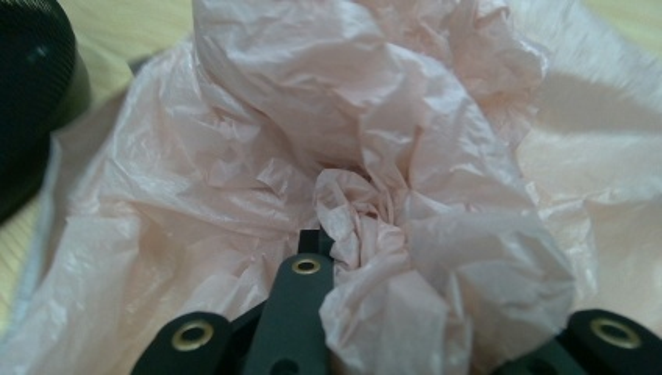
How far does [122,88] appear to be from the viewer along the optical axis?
0.20 m

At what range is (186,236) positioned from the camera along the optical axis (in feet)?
0.44

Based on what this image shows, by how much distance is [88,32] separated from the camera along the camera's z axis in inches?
9.20

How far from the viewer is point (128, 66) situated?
0.21 metres

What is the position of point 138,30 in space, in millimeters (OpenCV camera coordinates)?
(-137, -111, 239)

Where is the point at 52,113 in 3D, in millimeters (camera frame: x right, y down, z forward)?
(-142, -38, 172)

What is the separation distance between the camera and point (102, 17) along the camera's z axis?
24.5 centimetres

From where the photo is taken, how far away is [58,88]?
0.18m

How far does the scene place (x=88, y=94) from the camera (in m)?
0.20

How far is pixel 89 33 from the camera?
23.3cm

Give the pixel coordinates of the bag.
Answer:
(375, 117)
